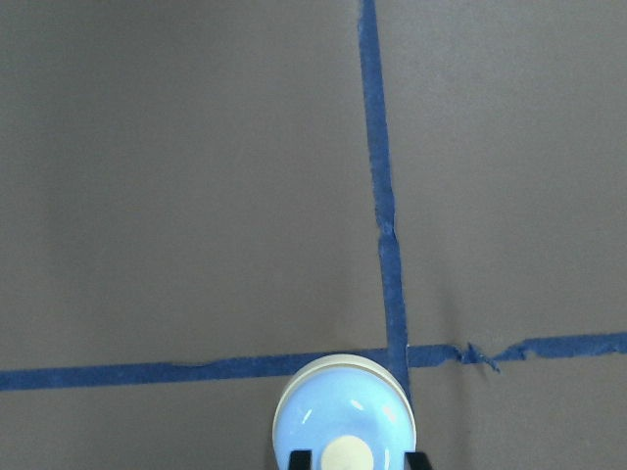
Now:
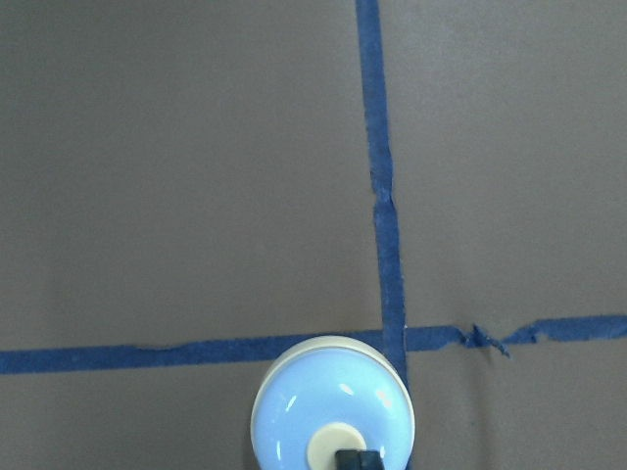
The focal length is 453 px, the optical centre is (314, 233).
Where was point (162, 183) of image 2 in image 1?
[192, 221]
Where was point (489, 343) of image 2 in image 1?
[482, 359]
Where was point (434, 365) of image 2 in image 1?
[433, 380]
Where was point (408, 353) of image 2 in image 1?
[410, 369]
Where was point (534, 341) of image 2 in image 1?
[523, 358]
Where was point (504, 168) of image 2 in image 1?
[494, 204]
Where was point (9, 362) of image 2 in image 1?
[64, 378]
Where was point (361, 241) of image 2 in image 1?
[367, 270]
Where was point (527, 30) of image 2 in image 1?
[515, 79]
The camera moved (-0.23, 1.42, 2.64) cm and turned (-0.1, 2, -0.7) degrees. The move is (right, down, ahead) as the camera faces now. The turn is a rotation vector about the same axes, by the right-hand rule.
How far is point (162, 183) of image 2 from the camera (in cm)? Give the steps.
Match in image 1: (192, 221)
Lens distortion: small
Without the rotation = (192, 221) rotated by (0.1, -2, 0.7) degrees = (175, 218)
Shift in y = 218 − 183 = 35 px
Pixels from centre = 218 − 233 = -15 px
Depth = (focal length × move down − pixels from centre × move ahead) / shift = (453 × 1.42 − (-15) × 2.64) / 35 = (643.26 − (-39.6)) / 35 = 682.86 / 35 = 19.5 cm
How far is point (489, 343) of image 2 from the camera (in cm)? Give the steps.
Match in image 1: (482, 359)
Lens distortion: small
Without the rotation = (482, 359) rotated by (0.1, -2, 0.7) degrees = (463, 359)
Shift in x = 463 − 489 = -26 px
Pixels from centre = 463 − 314 = 149 px
Depth = (focal length × move right − pixels from centre × move ahead) / shift = (453 × (-0.23) − 149 × 2.64) / (-26) = (-104.19 − 393.36) / (-26) = -497.55 / (-26) = 19.1 cm
